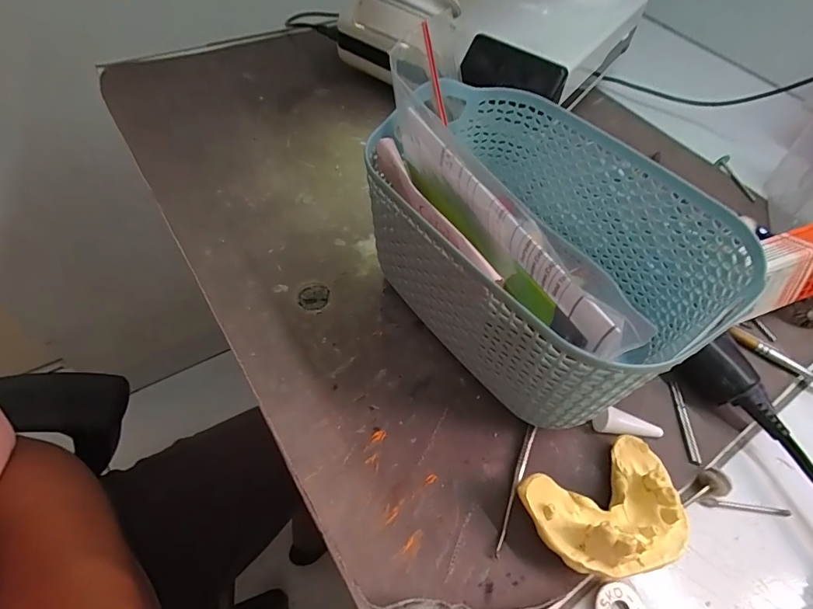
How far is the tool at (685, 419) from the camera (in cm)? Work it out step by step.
Edges: (673, 380), (697, 466)
Physical span parallel to the image plane: about 4.7 cm
Apparent span = sqrt((697 - 673)^2 + (466 - 380)^2) = 89 px
Focal length: about 440 px
Depth = focal length * physical span / apparent span = 440 * 4.7 / 89 = 23.2 cm
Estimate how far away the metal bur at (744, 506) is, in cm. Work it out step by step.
Edges: (698, 501), (791, 512)
Physical span parallel to the image plane: about 4.5 cm
Apparent span = sqrt((791 - 698)^2 + (512 - 501)^2) = 94 px
Depth = focal length * physical span / apparent span = 440 * 4.5 / 94 = 21.1 cm
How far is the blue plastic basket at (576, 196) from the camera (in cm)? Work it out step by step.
Edges: (391, 113), (655, 376)
Physical span parallel to the image plane: about 19.4 cm
Apparent span = sqrt((655 - 391)^2 + (376 - 113)^2) = 373 px
Depth = focal length * physical span / apparent span = 440 * 19.4 / 373 = 22.9 cm
